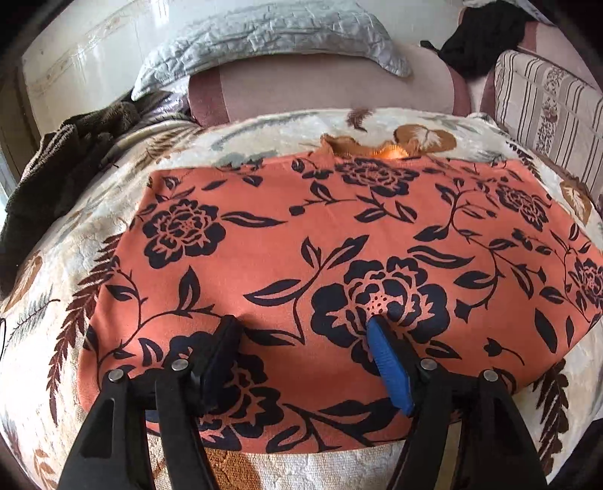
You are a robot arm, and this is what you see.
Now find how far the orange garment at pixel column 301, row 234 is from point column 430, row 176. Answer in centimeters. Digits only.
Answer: 14.2
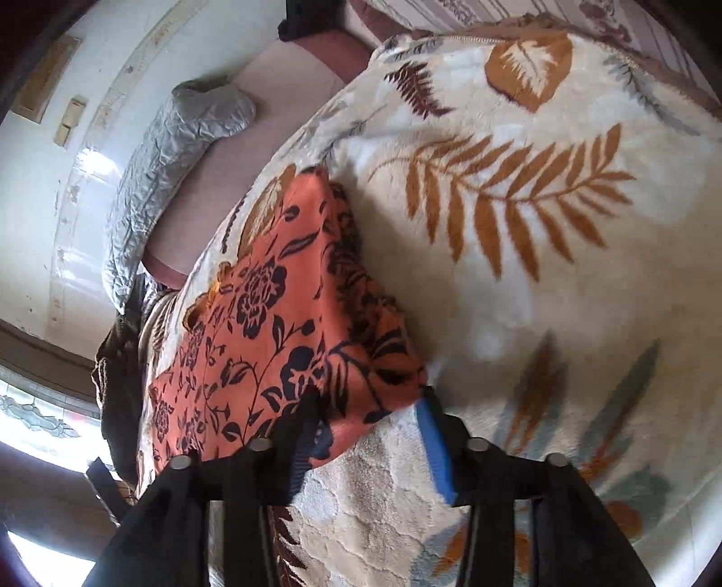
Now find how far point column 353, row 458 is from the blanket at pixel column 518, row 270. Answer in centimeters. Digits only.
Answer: 13.3
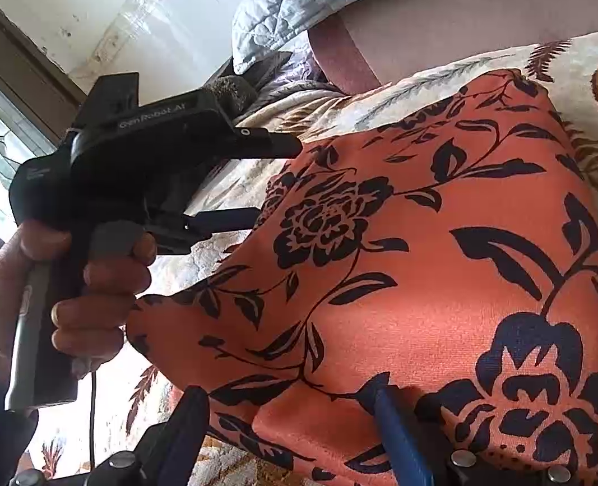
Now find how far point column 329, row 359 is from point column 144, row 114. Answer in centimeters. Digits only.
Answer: 14.6
